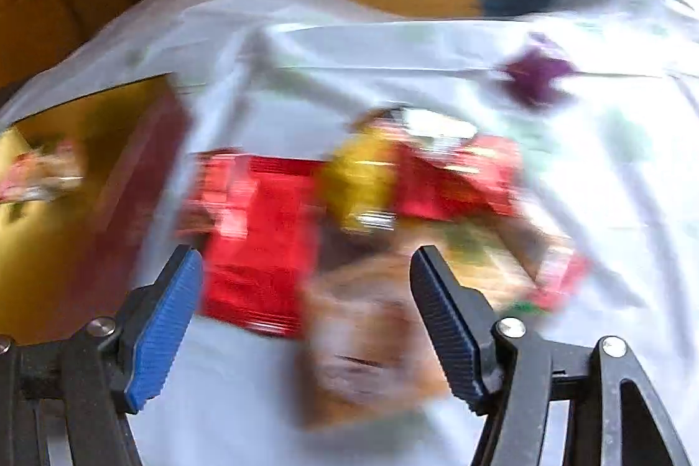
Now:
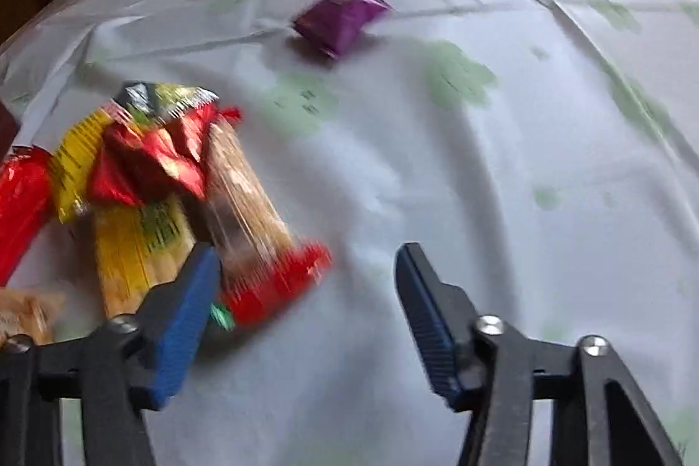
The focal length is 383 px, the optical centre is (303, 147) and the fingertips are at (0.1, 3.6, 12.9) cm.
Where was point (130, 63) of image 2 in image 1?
[334, 75]
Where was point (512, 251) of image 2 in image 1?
[678, 266]
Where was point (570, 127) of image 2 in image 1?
[697, 181]
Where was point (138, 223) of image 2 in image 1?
[442, 237]
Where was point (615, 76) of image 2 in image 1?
out of view
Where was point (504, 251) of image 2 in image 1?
[674, 266]
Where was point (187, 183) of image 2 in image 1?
[496, 208]
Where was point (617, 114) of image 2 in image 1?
out of view
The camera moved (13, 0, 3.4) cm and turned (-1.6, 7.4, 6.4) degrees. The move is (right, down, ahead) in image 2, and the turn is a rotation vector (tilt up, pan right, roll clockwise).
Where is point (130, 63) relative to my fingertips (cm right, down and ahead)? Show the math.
Same point in image 1: (334, 75)
Lens distortion: too large to triangulate
Depth ≈ 30.3 cm
Right of the camera ≈ -15.1 cm
Down from the camera ≈ -7.3 cm
Offset = (right, down, depth) - fingertips = (-15.1, -7.3, 30.3) - (0.1, 3.6, 12.9) = (-15.2, -10.9, 17.4) cm
Between the fingers? no
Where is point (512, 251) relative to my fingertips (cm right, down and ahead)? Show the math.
Same point in image 1: (678, 266)
Lens distortion: too large to triangulate
Depth ≈ 13.5 cm
Right of the camera ≈ 8.5 cm
Down from the camera ≈ 4.2 cm
Offset = (right, down, depth) - fingertips = (8.5, 4.2, 13.5) - (0.1, 3.6, 12.9) = (8.4, 0.6, 0.6) cm
Between the fingers? no
